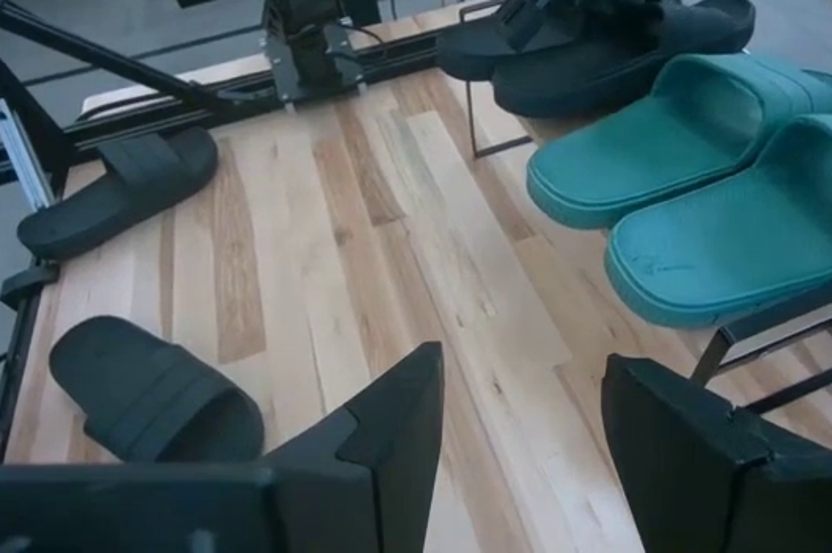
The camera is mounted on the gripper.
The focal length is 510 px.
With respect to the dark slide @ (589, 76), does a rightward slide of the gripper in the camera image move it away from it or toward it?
toward it
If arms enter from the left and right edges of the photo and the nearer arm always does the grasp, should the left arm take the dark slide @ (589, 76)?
no
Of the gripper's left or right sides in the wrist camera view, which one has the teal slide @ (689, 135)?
right
